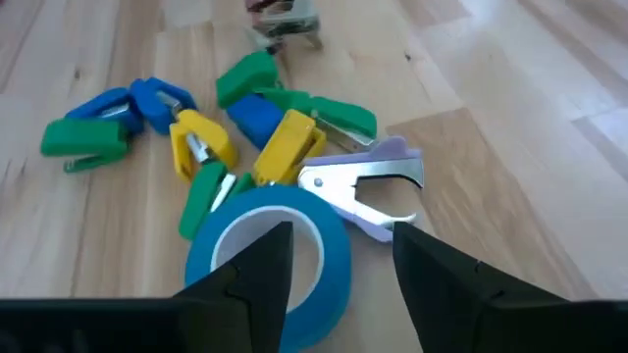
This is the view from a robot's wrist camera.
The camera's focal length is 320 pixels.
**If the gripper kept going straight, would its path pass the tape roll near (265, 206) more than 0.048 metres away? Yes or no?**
no

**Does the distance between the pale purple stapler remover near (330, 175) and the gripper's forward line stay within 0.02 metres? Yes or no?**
yes

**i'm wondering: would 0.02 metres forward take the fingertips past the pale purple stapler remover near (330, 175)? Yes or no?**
no

